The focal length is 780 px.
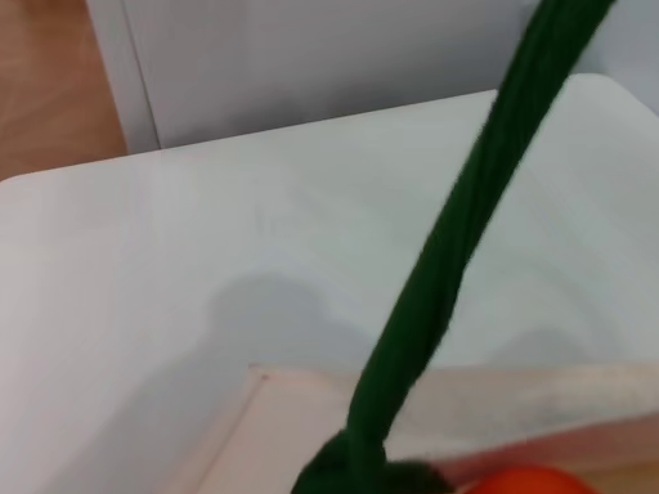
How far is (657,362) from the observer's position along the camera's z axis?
42.9cm

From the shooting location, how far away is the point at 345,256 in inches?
21.39

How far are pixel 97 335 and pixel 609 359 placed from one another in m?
0.315

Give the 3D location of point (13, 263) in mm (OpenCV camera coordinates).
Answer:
(-231, 11, 589)

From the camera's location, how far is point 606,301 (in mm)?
473

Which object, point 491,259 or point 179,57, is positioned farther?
point 179,57

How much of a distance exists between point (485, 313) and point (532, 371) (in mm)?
55

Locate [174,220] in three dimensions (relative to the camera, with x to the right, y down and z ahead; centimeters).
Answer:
(-11.9, -2.1, 60.9)

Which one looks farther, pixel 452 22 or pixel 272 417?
pixel 452 22

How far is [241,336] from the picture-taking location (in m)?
0.492

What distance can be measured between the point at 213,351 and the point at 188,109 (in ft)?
1.050

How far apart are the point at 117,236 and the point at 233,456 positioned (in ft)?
0.800

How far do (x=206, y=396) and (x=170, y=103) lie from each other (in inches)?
14.05

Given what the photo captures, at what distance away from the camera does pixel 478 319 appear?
18.72 inches

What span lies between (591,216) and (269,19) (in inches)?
13.37

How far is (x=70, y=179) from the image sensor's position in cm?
68.1

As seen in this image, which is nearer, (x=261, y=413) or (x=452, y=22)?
(x=261, y=413)

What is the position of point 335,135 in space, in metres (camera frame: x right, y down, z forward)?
(0.005, -0.099, 0.687)

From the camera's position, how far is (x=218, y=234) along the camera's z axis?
1.919ft

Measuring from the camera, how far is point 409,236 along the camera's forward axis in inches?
21.77

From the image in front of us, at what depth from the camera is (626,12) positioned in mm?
672
